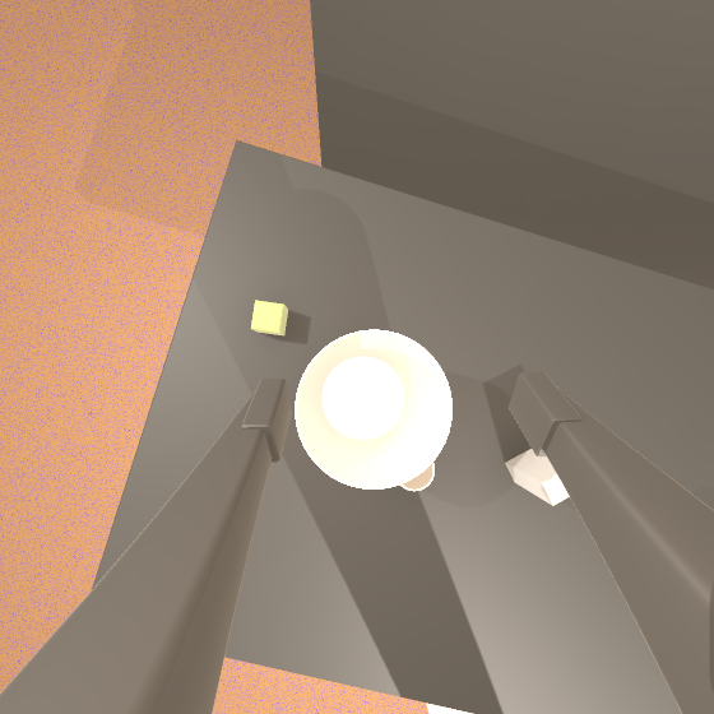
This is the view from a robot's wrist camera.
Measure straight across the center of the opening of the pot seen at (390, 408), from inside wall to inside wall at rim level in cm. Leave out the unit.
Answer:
11
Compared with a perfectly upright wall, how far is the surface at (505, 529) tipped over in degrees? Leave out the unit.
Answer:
90
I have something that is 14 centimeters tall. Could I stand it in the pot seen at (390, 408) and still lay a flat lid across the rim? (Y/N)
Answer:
N
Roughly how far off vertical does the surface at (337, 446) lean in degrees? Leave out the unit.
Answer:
9
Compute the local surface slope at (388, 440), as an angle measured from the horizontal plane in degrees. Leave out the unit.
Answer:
80
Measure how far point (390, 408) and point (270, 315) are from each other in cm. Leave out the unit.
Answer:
15
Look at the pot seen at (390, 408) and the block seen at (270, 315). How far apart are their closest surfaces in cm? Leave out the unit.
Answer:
5
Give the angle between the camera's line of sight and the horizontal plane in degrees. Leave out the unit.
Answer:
85
